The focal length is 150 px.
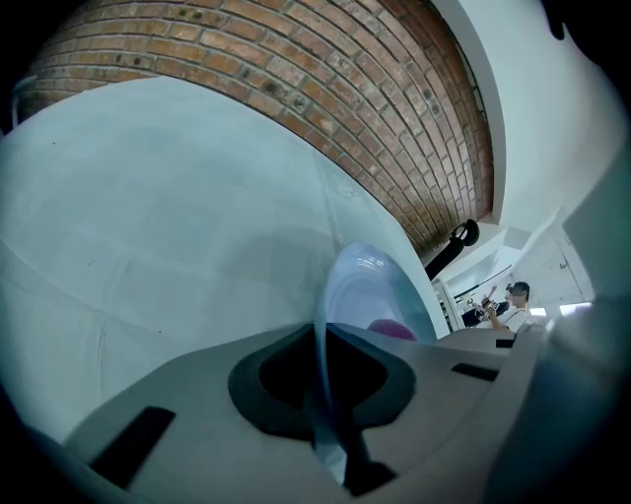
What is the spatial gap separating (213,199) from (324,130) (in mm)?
467

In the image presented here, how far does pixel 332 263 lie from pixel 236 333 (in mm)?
115

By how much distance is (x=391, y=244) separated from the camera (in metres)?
0.41

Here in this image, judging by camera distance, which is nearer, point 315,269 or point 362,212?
point 315,269

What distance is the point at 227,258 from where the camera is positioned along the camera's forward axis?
0.10m

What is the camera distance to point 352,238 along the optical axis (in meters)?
0.25

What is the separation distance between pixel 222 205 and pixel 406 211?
84.6 cm

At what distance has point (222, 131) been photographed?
0.596 feet

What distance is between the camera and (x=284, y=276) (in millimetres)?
130

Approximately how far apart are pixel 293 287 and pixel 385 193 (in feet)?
2.21

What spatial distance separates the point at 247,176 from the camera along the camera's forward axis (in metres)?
0.17

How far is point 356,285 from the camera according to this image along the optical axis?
6.47 inches

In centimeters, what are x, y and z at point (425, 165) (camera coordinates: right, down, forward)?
(48.2, -36.9, 51.5)

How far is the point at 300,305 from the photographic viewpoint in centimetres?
12.3

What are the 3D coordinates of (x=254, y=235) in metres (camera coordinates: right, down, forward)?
(-0.056, -0.013, 0.132)

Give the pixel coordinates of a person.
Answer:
(513,303)

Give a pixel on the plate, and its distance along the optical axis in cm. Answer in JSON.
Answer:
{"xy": [363, 291], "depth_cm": 16.9}

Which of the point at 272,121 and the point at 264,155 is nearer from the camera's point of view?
the point at 264,155

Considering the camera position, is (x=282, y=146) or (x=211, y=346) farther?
(x=282, y=146)
